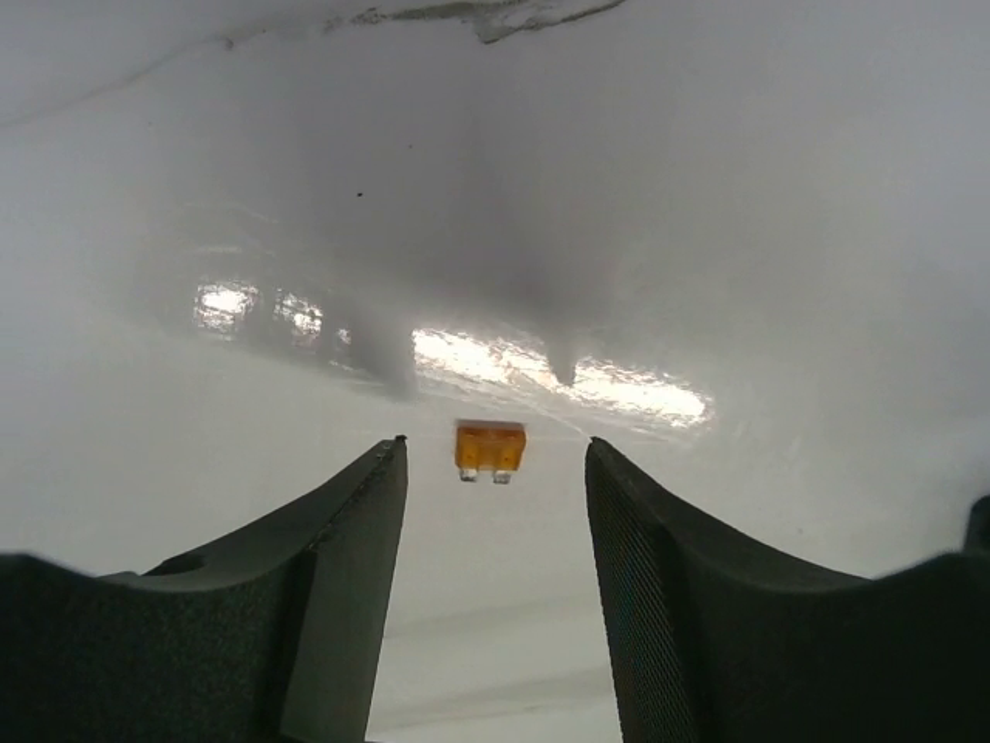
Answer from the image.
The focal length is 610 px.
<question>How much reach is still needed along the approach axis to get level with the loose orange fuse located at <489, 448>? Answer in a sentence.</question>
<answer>Moving straight along its axis, the tool tip reaches the level of the loose orange fuse located at <489, 448> after 0.011 m.</answer>
